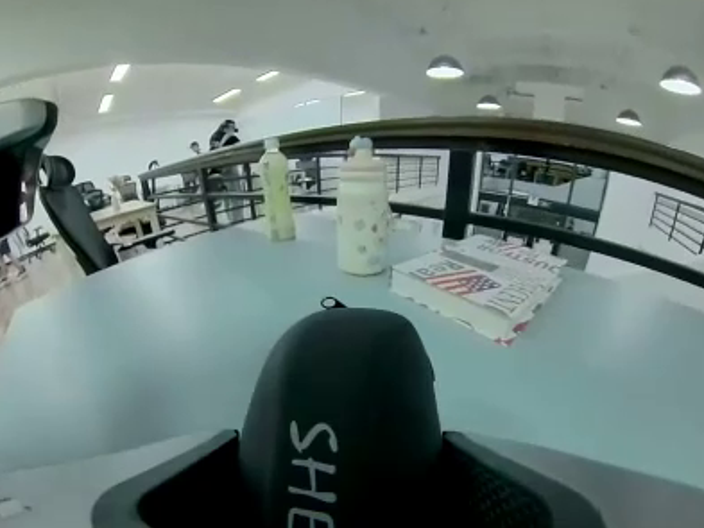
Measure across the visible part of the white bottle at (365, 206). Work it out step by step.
Physical size ≈ 7.5 cm
Edge pixels: (337, 206), (389, 206)
Size in pixels = 389 − 337 = 52 px
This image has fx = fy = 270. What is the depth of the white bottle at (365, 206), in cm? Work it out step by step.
Depth = focal length × physical size ÷ size in pixels = 270 × 7.5 ÷ 52 = 38.9 cm
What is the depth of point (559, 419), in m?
0.175
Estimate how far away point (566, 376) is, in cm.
21.3
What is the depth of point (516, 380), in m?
0.218
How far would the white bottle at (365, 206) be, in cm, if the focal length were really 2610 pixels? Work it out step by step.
Depth = focal length × physical size ÷ size in pixels = 2610 × 7.5 ÷ 52 = 376.4 cm
